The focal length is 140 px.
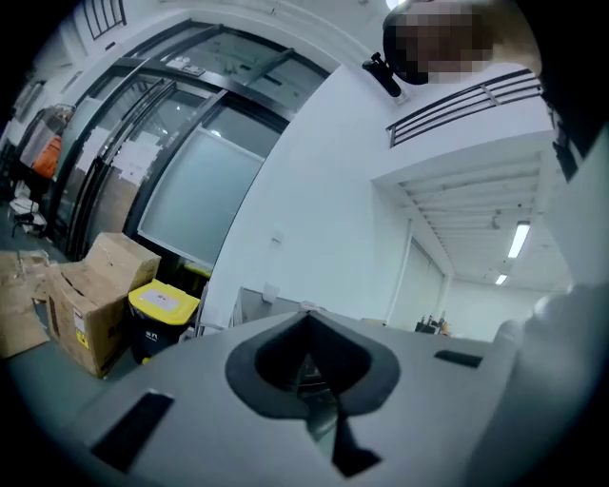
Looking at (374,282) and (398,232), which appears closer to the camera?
(374,282)

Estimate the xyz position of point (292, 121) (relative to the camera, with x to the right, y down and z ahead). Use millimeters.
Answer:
(-127, -1138, 1126)

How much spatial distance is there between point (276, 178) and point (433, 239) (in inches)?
122.90

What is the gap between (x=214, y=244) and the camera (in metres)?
1.160

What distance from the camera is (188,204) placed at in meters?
1.051

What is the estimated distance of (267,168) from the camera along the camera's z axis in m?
1.047

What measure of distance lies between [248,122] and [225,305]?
6.074ft

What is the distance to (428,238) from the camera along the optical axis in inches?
88.39

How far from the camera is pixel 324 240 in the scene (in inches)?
51.09

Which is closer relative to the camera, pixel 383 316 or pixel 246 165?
pixel 246 165

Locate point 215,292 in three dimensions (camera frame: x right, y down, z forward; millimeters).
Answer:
(-642, 366, 890)

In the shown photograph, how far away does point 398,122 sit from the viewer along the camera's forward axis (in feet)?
5.244

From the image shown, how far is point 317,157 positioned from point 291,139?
291 mm

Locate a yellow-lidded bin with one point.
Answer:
[163, 307]

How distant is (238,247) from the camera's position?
38.55 inches

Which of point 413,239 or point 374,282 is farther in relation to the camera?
point 413,239

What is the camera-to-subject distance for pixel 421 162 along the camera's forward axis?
102.8 centimetres

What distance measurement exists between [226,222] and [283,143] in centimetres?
86.1
